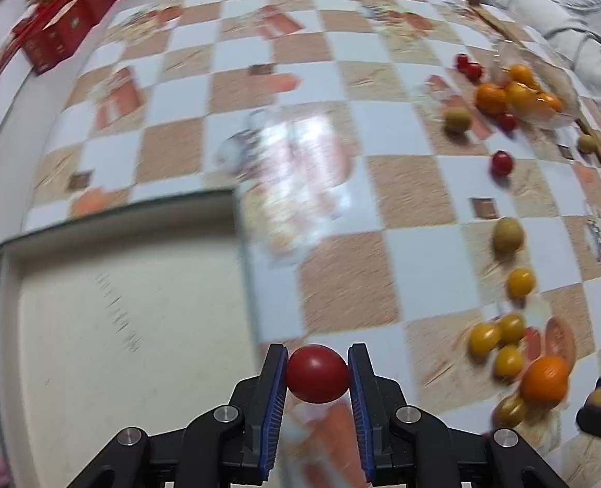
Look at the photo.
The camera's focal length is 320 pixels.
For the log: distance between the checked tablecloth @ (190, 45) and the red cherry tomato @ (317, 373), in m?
roughly 0.383 m
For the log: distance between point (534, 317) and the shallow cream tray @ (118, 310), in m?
roughly 0.311 m
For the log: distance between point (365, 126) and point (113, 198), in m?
roughly 0.223 m
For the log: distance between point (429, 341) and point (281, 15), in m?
roughly 0.412 m
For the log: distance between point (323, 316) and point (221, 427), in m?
roughly 0.141 m
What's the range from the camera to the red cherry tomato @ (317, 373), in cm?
roughly 11.0 cm
